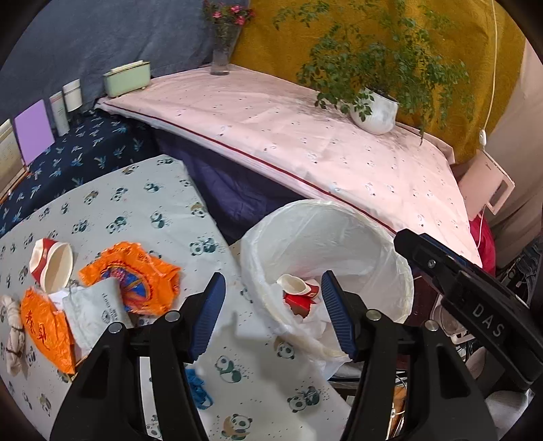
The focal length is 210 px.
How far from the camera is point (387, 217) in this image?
1.037 ft

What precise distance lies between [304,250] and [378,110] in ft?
1.561

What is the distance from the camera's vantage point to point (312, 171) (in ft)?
1.149

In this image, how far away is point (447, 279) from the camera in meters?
0.082

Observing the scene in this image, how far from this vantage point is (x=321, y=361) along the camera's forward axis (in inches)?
7.38

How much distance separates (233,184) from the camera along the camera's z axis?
660 mm

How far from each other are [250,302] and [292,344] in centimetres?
6.9

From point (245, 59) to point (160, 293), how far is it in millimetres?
1154

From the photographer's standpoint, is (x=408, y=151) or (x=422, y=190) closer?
(x=422, y=190)

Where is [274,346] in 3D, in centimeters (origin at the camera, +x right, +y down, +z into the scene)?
(0.2, 13.7, 19.7)

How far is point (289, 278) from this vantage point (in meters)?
0.449

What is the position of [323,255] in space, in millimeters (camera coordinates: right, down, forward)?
(106, 74, 423)

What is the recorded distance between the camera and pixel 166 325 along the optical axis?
0.069 metres

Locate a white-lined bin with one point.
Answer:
(390, 251)

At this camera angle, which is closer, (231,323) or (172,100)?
(231,323)

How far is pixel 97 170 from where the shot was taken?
0.476 m

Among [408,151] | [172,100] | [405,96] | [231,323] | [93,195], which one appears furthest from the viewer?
[408,151]

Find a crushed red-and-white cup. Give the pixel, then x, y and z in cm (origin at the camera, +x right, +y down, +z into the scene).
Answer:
(300, 288), at (6.0, 14.5, 42.4)

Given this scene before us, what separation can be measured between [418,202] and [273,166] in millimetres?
326
